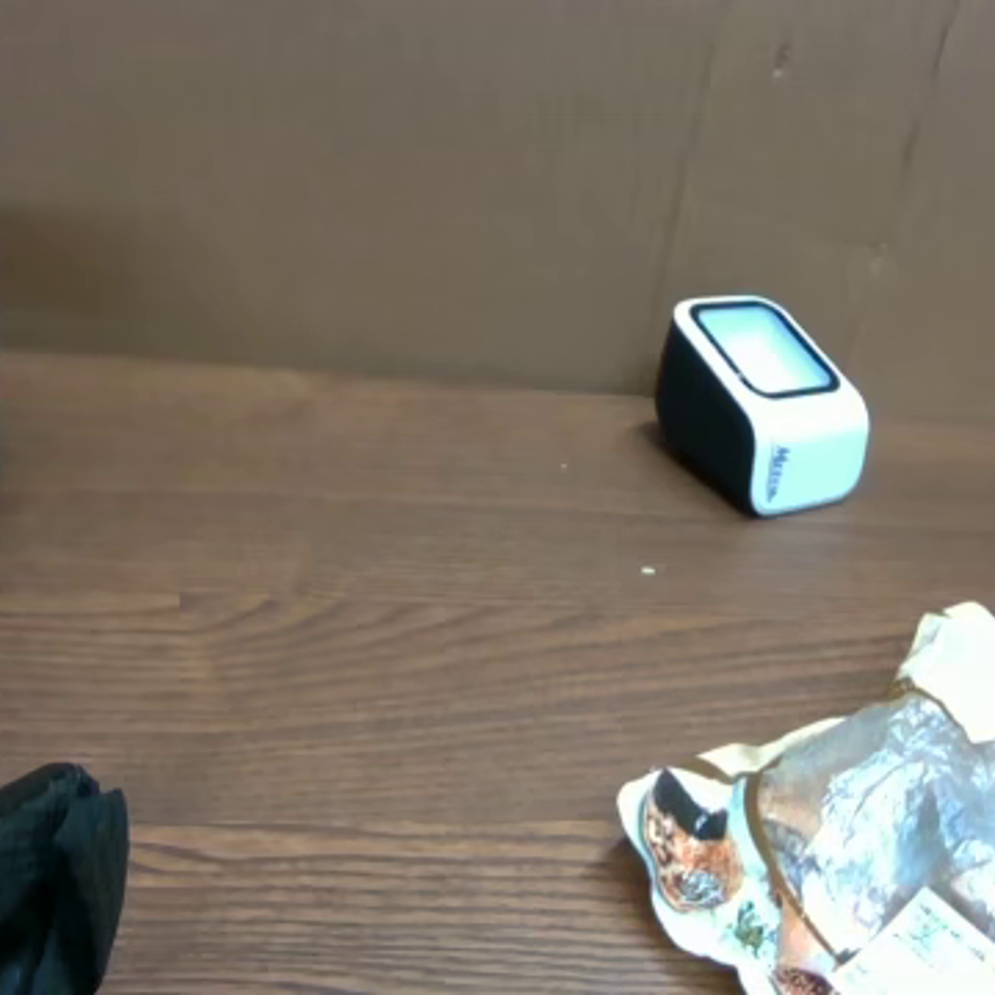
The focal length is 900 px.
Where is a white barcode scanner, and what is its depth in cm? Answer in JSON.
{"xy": [764, 418], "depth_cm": 48.8}
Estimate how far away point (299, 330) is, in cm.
61.1
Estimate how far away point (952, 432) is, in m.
0.661
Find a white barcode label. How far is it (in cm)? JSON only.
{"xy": [930, 952], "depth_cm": 24.9}
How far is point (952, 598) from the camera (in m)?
0.465
